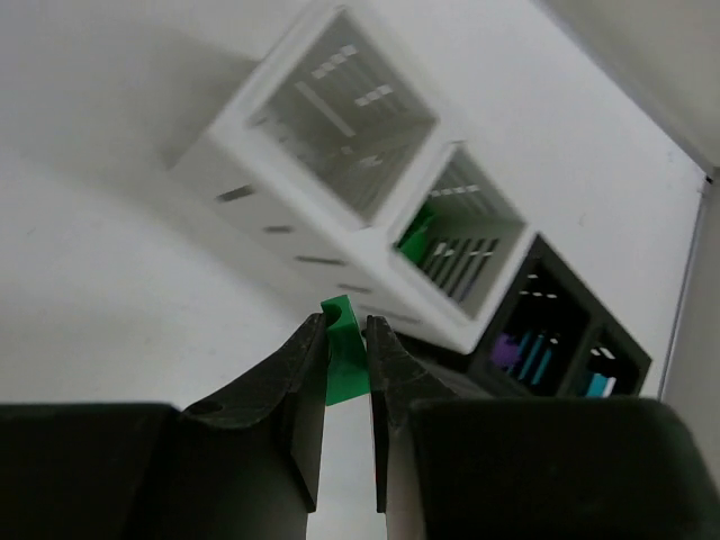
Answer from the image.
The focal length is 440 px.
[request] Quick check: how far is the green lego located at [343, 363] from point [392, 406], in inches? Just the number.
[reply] 2.7
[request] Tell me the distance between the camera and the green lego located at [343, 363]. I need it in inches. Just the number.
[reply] 5.5
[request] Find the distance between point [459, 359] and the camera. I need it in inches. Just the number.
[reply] 10.6
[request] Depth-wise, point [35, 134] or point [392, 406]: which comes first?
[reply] point [392, 406]
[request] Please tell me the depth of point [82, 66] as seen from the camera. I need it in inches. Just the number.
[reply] 10.3
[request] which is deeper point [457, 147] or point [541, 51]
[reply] point [541, 51]
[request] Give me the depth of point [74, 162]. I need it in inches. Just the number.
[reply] 10.4
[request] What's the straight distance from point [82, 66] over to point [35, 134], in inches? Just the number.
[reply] 1.9
